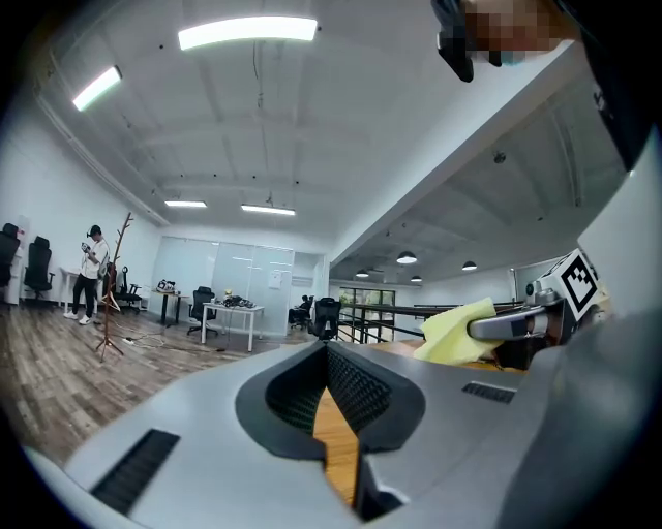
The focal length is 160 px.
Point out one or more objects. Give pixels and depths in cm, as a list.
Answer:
- cloth [458, 330]: 14.6 cm

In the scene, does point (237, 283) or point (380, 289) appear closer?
point (237, 283)

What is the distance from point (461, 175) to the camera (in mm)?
2499

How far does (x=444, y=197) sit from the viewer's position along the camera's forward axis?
3.312 m

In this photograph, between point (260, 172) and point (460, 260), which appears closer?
point (260, 172)

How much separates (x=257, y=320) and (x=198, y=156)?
13.803 ft

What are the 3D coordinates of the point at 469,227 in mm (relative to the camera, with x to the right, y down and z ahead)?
(4914, -1301, 4294)

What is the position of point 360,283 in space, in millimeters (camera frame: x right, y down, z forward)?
(1425, 830, 6797)

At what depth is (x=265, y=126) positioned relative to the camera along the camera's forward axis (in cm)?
207.0

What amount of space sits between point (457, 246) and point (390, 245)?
310.5 cm

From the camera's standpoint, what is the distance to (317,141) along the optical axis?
7.870 feet

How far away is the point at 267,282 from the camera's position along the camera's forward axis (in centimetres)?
404.5

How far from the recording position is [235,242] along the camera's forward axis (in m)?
4.074

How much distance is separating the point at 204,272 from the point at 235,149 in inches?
127.02

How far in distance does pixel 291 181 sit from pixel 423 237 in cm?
499.1

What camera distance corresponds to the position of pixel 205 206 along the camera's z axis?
2.956 meters

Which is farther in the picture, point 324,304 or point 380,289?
point 380,289

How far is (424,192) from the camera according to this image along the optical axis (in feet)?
4.560
